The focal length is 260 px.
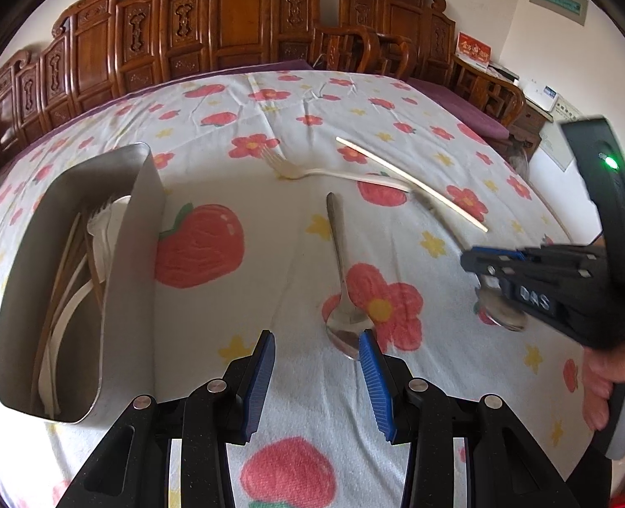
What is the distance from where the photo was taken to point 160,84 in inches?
30.04

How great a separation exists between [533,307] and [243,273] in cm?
17.2

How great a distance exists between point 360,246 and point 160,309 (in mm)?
147

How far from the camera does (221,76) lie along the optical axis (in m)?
0.439

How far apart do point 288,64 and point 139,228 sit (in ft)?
3.513

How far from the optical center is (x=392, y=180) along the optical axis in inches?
9.35

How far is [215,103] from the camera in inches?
13.37

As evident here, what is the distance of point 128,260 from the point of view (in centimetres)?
11.9

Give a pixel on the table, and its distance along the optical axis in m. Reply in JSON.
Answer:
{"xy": [277, 247], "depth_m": 0.181}

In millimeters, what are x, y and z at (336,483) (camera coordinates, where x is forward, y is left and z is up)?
(95, -12, -119)

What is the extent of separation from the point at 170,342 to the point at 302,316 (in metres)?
0.084

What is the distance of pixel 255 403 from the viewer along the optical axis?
0.257 ft

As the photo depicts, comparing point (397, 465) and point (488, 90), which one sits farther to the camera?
point (488, 90)

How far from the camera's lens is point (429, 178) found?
259 millimetres

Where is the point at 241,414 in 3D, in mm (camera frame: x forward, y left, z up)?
(67, 23, -50)

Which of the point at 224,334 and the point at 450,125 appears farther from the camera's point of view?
the point at 450,125

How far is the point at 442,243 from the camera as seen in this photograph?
202 millimetres

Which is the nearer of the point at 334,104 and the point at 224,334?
the point at 224,334
